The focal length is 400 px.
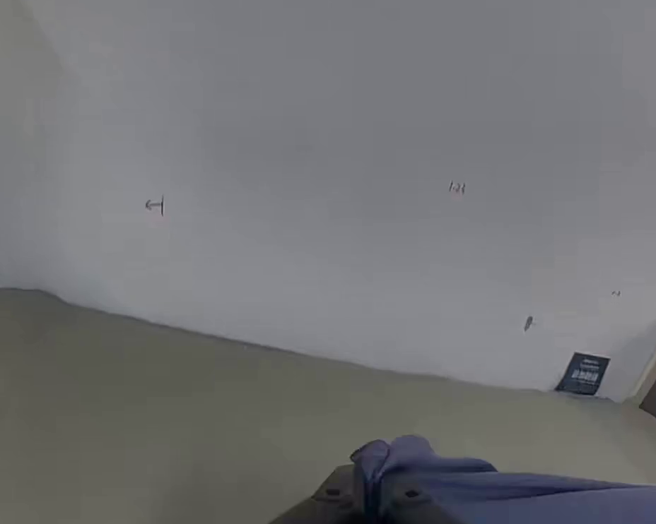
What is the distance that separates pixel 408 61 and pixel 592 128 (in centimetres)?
49.1

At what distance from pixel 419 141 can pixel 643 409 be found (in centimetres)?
115.1

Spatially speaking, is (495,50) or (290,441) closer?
(290,441)

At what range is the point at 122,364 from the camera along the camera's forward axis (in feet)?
2.39

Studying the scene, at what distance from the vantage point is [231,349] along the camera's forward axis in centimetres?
88.8

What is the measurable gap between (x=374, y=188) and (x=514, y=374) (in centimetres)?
68.6

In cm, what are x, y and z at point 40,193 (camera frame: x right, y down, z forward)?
(-69.7, -18.0, 81.4)

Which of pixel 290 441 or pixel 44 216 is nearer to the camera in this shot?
pixel 290 441

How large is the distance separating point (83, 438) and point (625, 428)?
1.33 meters

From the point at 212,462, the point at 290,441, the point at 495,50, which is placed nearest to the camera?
the point at 212,462

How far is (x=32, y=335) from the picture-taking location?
704mm

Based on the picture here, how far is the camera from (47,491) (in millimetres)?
407

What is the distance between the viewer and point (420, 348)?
1.00m

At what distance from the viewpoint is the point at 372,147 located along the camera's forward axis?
0.83 m

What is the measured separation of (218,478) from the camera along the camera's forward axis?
1.750 ft

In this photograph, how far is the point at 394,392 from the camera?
0.88 meters

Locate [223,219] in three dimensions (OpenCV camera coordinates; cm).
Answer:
(-22.9, -9.6, 86.5)

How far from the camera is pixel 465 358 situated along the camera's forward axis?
3.335 feet

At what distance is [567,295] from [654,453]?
1.746ft

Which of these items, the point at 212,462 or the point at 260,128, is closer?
the point at 212,462

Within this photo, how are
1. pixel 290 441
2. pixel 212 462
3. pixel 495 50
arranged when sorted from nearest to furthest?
pixel 212 462 < pixel 290 441 < pixel 495 50

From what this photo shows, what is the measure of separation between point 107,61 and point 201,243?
470mm

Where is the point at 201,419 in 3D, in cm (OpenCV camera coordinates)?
(-22.9, 27.0, 64.9)
